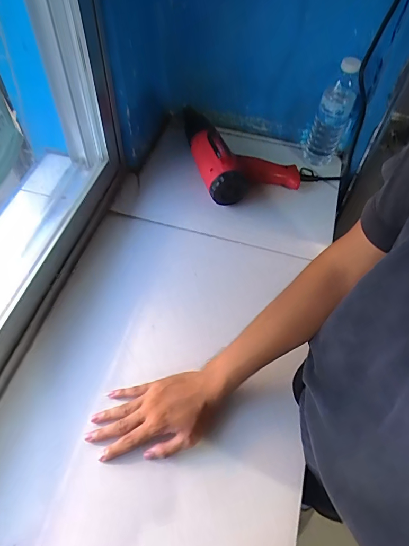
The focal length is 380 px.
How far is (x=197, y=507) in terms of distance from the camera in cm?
47.4

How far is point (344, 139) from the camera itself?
75.1 centimetres

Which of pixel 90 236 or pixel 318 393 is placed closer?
pixel 318 393

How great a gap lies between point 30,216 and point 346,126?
609mm

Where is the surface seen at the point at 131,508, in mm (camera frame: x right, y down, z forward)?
(-89, 287, 467)

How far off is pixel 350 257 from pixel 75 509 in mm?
438

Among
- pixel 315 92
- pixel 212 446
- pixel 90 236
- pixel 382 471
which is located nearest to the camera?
pixel 382 471

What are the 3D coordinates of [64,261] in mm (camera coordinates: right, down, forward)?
(-231, -20, 632)

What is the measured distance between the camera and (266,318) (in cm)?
47.5

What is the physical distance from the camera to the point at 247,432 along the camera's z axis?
0.512 metres

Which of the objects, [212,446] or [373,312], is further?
[212,446]

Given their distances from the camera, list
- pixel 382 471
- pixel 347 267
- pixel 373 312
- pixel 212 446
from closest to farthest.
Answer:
1. pixel 382 471
2. pixel 373 312
3. pixel 347 267
4. pixel 212 446

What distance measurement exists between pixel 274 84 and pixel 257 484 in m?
0.686

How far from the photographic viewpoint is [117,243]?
0.681 m

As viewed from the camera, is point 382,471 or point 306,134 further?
point 306,134

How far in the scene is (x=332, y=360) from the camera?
0.400 metres

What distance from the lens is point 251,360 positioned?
47.7cm

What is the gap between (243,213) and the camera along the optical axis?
697mm

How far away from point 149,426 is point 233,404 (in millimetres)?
117

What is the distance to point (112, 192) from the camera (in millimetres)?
678

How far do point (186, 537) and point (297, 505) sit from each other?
5.48 inches

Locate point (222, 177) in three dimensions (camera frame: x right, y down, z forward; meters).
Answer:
(0.030, -0.163, 0.656)

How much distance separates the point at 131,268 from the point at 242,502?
39.9 centimetres
